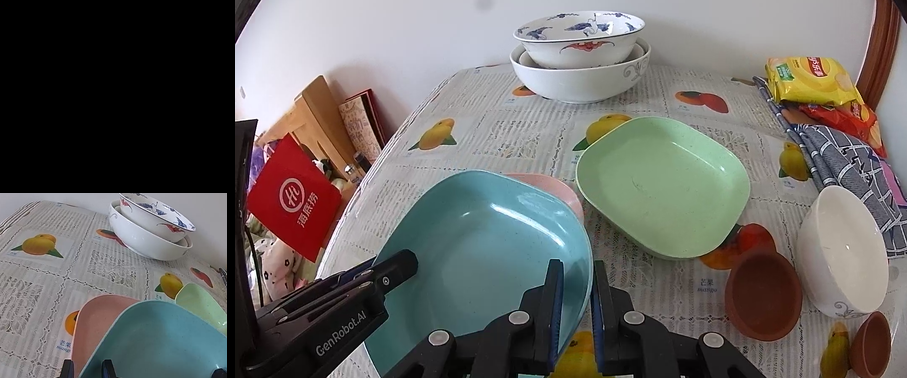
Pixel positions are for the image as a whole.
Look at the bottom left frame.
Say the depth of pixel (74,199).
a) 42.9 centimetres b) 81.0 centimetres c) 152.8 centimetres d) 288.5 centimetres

a

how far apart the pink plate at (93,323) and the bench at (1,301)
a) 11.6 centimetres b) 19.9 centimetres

a

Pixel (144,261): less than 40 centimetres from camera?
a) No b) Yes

b

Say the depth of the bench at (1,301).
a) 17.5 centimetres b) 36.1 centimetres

a

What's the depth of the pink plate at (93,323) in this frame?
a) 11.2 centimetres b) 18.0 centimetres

b

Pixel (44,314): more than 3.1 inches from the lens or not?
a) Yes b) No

a

